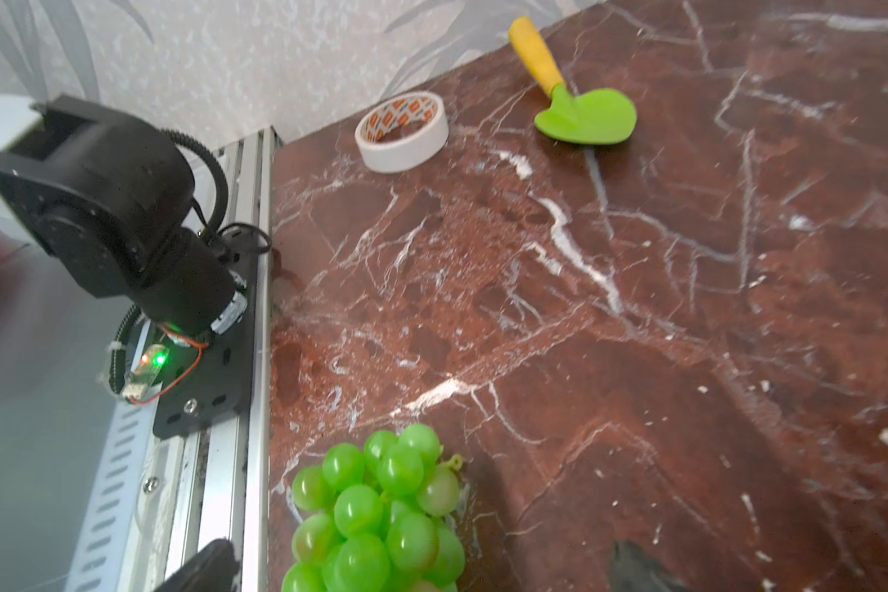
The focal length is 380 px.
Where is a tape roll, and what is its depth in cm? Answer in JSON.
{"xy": [417, 106], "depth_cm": 40.4}
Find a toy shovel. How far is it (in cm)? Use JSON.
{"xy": [593, 118], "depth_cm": 32.3}
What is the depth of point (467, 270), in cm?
27.6
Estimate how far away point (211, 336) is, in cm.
29.6
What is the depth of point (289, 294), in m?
0.32
